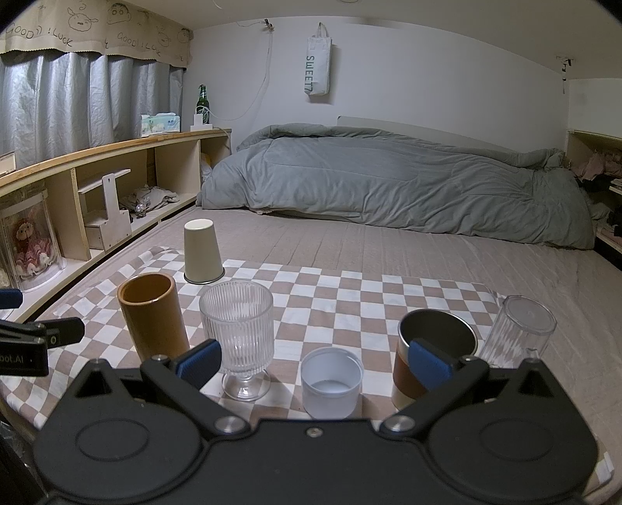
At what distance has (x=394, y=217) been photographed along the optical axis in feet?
3.565

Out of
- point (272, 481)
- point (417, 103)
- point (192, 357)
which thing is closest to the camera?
point (272, 481)

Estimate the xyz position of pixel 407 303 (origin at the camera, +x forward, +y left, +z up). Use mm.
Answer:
(490, -158, -60)

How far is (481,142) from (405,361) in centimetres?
147.7

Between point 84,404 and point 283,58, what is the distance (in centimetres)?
158.9

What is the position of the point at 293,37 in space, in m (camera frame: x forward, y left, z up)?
(1.123, 0.121, 1.179)

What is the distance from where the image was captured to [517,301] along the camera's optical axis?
0.272m

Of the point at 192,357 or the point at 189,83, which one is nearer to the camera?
the point at 192,357

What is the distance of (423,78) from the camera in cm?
116.1

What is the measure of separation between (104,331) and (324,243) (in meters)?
0.681

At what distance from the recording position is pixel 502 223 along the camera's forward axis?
103.8 centimetres

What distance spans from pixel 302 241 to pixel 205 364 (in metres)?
0.830

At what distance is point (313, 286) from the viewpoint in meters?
0.526

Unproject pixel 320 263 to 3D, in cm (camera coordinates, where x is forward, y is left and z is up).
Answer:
(79.1, -0.9, 1.5)

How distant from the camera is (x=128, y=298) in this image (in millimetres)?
279

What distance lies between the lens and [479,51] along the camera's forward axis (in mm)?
1022

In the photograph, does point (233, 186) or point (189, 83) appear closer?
point (233, 186)

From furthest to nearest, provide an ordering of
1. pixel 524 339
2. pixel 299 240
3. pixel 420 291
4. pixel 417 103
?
pixel 417 103
pixel 299 240
pixel 420 291
pixel 524 339

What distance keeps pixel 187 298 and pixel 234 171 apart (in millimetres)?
767

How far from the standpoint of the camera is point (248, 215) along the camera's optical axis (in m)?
1.088

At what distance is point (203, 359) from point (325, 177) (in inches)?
41.80

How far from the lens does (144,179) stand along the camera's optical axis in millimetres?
1108

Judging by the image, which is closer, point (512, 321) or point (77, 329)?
point (77, 329)
